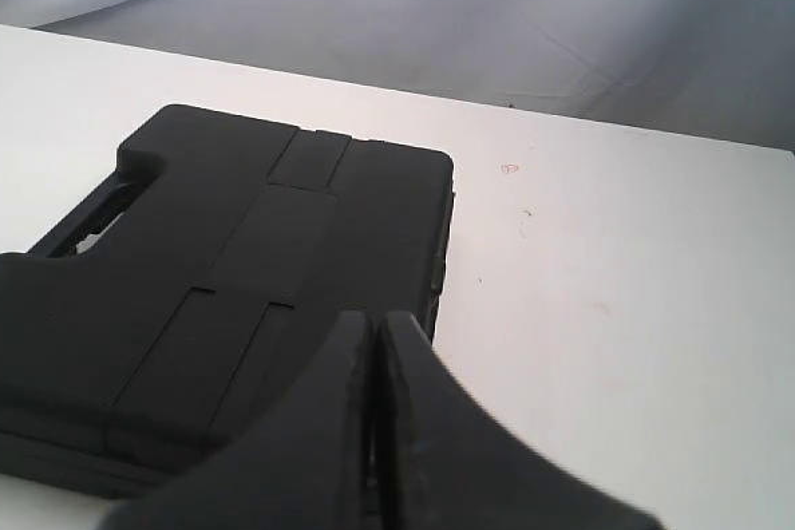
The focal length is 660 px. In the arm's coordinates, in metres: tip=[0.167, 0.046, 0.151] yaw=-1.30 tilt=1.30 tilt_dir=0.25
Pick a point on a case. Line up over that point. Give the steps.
Case: pixel (205, 291)
Going straight down, the gripper lands: below the picture
Offset right in the picture ≈ -0.063 m
Offset up in the picture ≈ 0.145 m
Picture right, in the arm's axes = (cos(yaw), sin(yaw)) = (cos(-1.30), sin(-1.30)) = (0.267, -0.964)
Picture up, in the arm's axes = (-sin(yaw), cos(yaw)) = (0.964, 0.267)
Move = offset right × picture right + offset up × picture up = -0.063 × (0.267, -0.964) + 0.145 × (0.964, 0.267) = (0.123, 0.099) m
Goal = tip + move = (0.167, 0.046) + (0.123, 0.099) = (0.290, 0.145) m
Length of the move = √(0.123² + 0.099²) = 0.158 m
Already lined up (within 0.02 m)? 0.158 ≥ 0.02, so no
